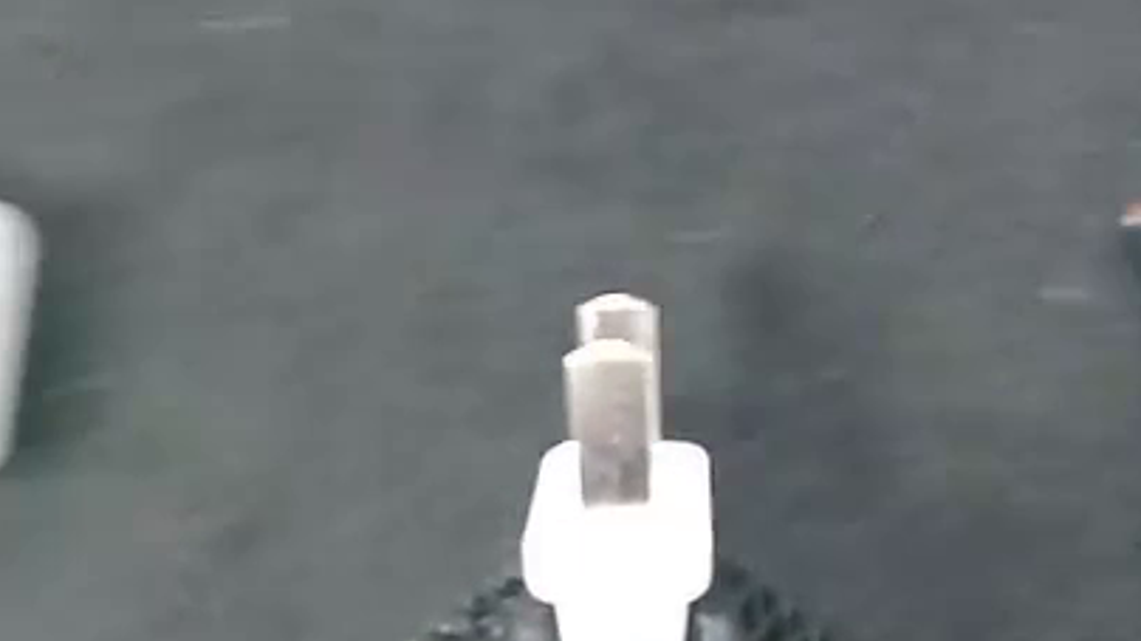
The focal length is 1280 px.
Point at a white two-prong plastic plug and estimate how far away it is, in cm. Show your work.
Position in the image: (617, 554)
Edges: (525, 579), (699, 596)
Size in pixels = sqrt((699 - 525)^2 + (596 - 579)^2) = 175 px
Physical size: about 1.7 cm
Distance from the camera = focal length * physical size / size in pixels = 1280 * 1.7 / 175 = 12.4 cm
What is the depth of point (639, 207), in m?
0.13
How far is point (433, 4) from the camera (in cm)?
12.1
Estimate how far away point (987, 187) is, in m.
0.13
